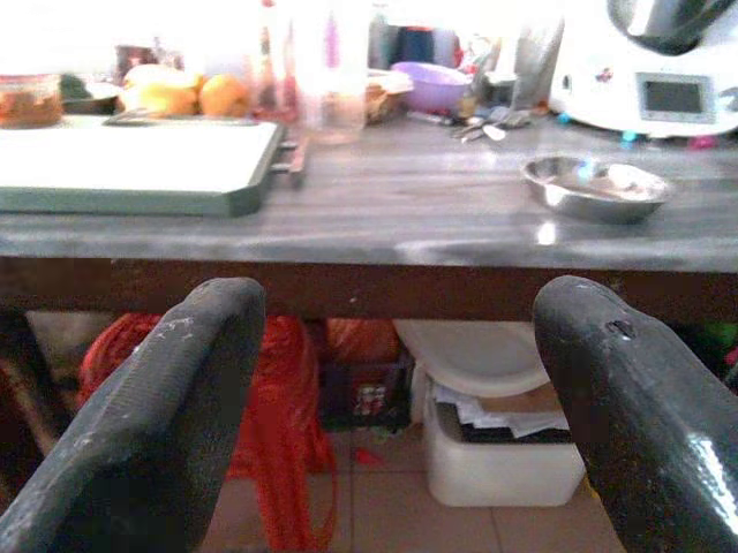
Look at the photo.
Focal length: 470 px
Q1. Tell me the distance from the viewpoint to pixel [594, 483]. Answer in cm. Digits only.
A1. 7.6

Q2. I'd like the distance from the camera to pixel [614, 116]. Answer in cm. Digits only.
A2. 71.7

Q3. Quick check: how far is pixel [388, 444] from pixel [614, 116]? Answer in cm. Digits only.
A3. 79.3

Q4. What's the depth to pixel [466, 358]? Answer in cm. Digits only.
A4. 90.1

